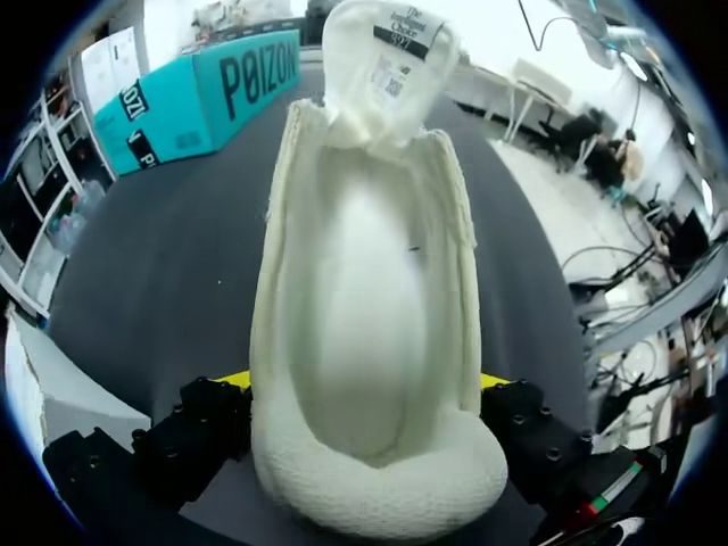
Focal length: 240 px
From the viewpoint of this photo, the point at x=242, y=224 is 19 cm away.
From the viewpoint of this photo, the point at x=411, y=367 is 13 cm away.
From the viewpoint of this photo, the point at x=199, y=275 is 16 cm away.
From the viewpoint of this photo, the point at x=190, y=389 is 7 cm away.
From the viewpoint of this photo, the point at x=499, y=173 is 27 cm away.
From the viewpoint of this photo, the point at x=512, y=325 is 16 cm away.
